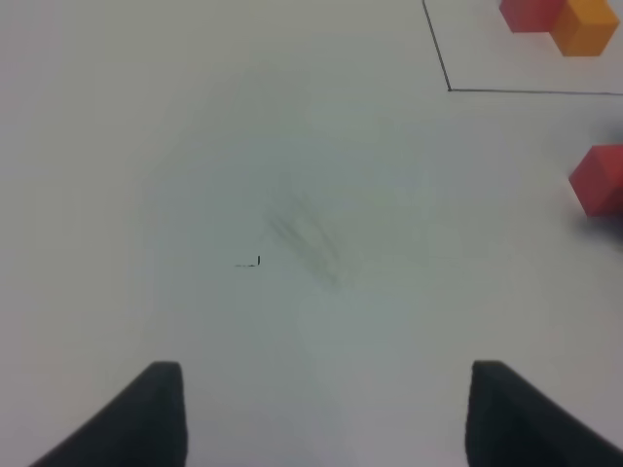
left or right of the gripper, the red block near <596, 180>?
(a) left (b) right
(b) right
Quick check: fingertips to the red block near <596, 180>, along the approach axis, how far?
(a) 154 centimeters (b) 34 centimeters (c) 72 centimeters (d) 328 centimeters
(b) 34 centimeters
